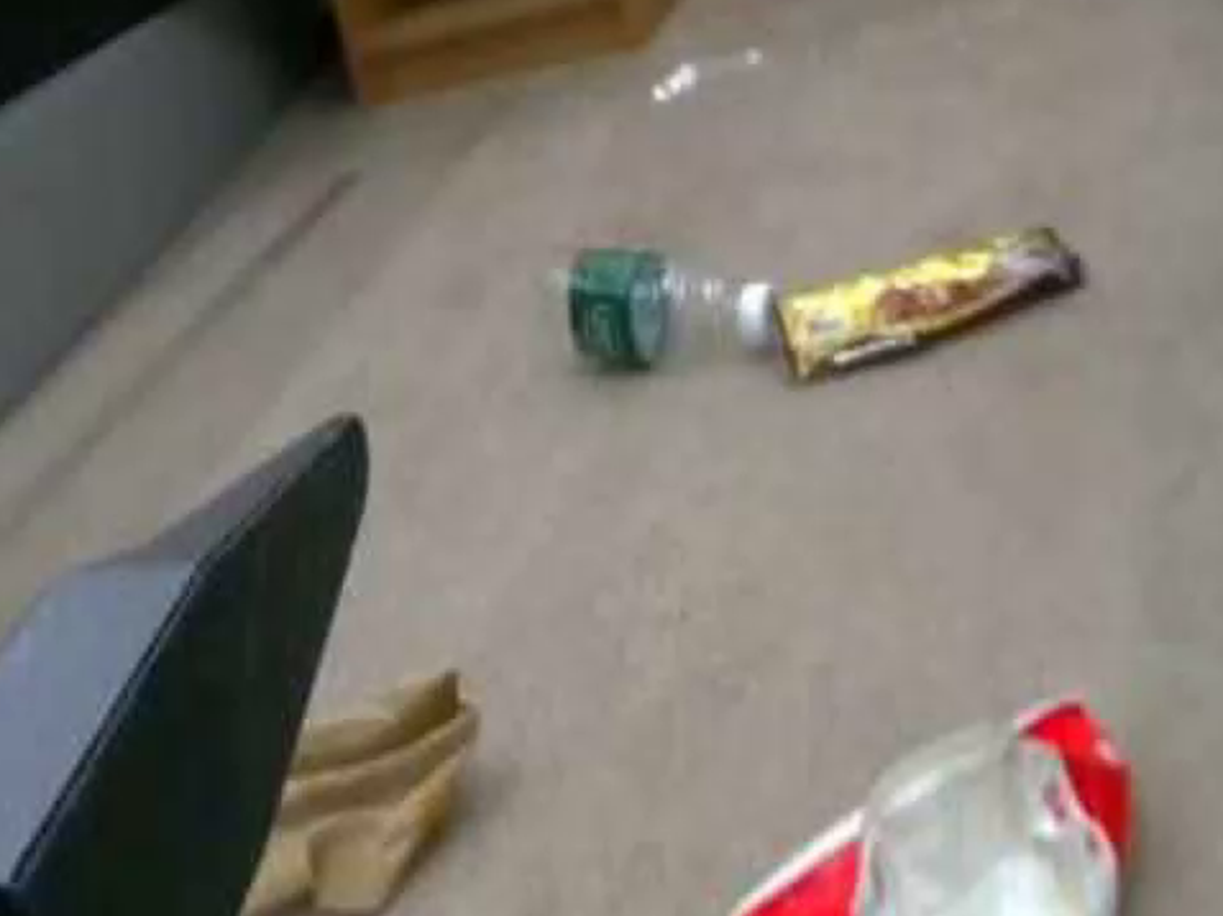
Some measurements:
What would a ruler say the bottle near (640, 310) is, lengthwise?
A: 8 centimetres
B: 15 centimetres
C: 26 centimetres
B
What's the depth to the bottle near (640, 310)?
A: 319 centimetres
B: 47 centimetres
C: 168 centimetres
D: 89 centimetres
D
